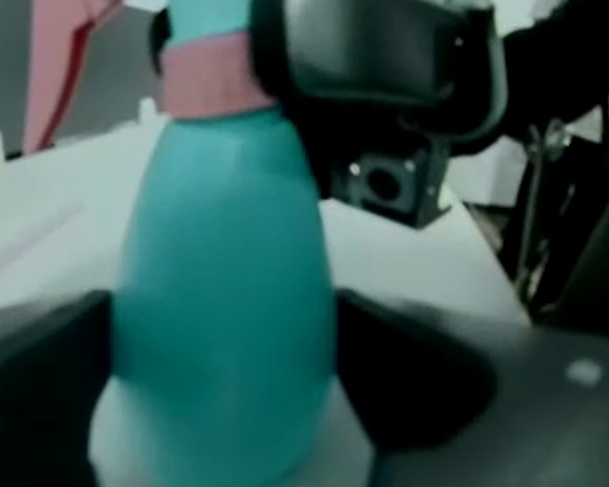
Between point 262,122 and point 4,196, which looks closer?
point 262,122

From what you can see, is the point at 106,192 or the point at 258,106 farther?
the point at 106,192

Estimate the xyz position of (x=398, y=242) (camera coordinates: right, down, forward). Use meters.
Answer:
(0.087, 0.001, 0.294)

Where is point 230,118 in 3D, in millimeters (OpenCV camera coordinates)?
(-18, -32, 71)

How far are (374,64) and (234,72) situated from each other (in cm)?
3.7

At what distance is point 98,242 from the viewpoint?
0.207 m

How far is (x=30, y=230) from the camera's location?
0.189 m

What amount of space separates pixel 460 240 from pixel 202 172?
11.79 inches

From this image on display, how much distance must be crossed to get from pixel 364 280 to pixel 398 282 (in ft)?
0.089

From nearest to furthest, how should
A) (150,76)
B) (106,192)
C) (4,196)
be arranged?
(4,196) → (106,192) → (150,76)

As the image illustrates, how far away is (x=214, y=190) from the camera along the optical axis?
7.5 centimetres

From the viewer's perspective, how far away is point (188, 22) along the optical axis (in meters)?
0.056

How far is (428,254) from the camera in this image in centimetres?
28.2

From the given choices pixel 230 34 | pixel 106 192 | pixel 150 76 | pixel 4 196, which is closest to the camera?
pixel 230 34

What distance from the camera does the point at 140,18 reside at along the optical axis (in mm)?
405

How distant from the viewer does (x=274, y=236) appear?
0.084 m

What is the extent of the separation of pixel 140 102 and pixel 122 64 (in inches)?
3.84

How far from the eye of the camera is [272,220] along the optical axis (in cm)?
8.2

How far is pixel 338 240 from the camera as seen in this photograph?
0.930 ft

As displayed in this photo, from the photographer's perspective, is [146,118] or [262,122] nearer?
[262,122]

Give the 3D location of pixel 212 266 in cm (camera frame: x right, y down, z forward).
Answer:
(-2.3, 0.7, 7.6)
